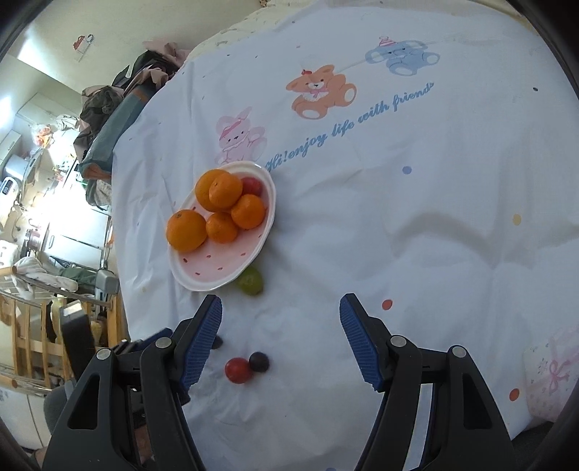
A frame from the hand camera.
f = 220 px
Operator: Out of the surface at (x=359, y=182) and the surface at (x=287, y=416), which one is the farther away?
A: the surface at (x=287, y=416)
B: the surface at (x=359, y=182)
Robot: B
Operator: Estimate depth: the surface at (x=161, y=69).
A: 76.0cm
B: 36.1cm
Robot: A
Operator: The surface at (x=98, y=197) and the surface at (x=248, y=219): which is further from the camera?
A: the surface at (x=248, y=219)
B: the surface at (x=98, y=197)
Robot: B
Operator: Tell me the distance from the viewpoint to the surface at (x=374, y=164).
A: 59.3cm
B: 98.4cm
C: 35.8cm
D: 21.6cm
Robot: D
Operator: Range to the surface at (x=299, y=99)?
A: 30.4cm
B: 19.1cm
Robot: A
